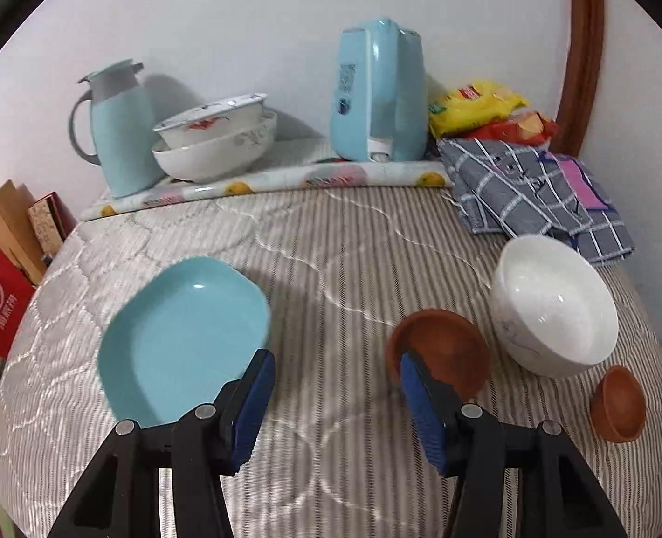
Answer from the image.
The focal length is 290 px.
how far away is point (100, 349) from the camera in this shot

17.3 centimetres

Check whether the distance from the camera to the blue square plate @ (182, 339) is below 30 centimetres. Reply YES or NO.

YES

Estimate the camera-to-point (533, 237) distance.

19.9 centimetres

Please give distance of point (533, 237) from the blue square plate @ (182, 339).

30.8 centimetres

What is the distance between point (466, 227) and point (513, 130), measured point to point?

18.8 centimetres

